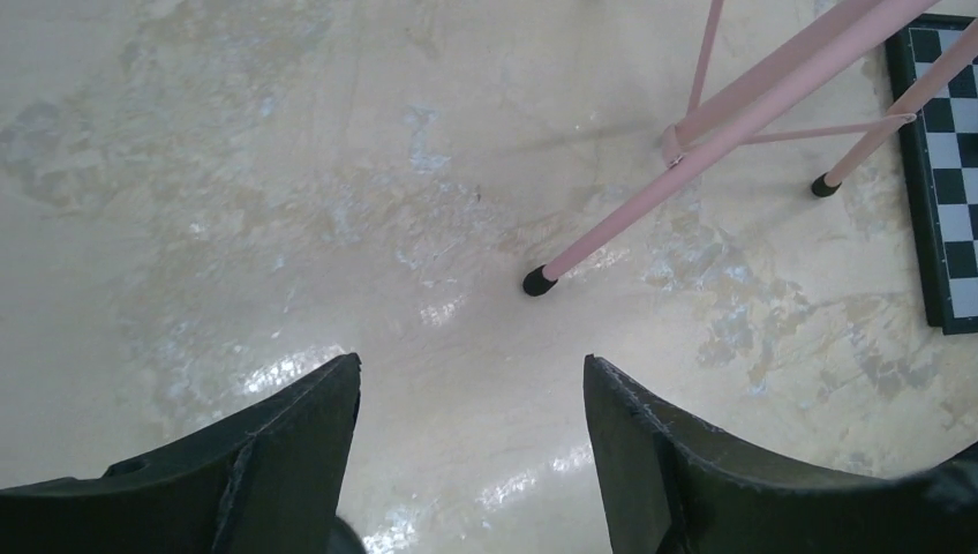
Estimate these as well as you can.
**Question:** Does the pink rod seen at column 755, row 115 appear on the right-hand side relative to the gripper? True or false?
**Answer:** true

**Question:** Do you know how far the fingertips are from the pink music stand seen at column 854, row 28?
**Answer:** Roughly 20.4 cm.

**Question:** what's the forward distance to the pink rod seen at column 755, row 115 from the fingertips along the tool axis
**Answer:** Approx. 13.4 cm.

